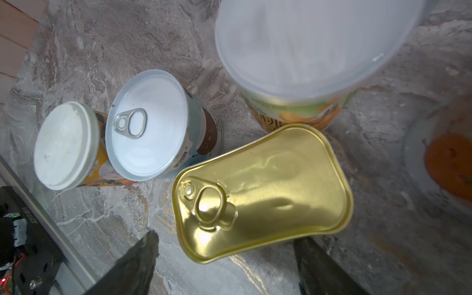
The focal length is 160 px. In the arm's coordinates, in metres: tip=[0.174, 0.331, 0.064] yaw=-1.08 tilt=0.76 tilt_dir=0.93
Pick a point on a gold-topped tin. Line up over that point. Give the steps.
Gold-topped tin: pixel (263, 188)
Going straight down, the gripper lands at: (222, 238)
Gap right in the picture ≈ 0.025 m
Gap up in the picture ≈ 0.026 m
Picture right, in the arm's axes = (cos(yaw), sin(yaw)) = (cos(-1.08), sin(-1.08)) = (0.471, -0.882)
Picture up, in the arm's axes = (-sin(yaw), cos(yaw)) = (0.882, 0.471)
Move = gap right * picture right + gap up * picture up = 0.025 * (0.471, -0.882) + 0.026 * (0.882, 0.471) = (0.035, -0.010) m
Target = tip + move = (0.174, 0.331) + (0.035, -0.010) = (0.209, 0.321) m
Distance to move = sqrt(0.035^2 + (-0.010)^2) = 0.036 m
Lined up already (within 0.02 m)? 0.036 >= 0.02, so no
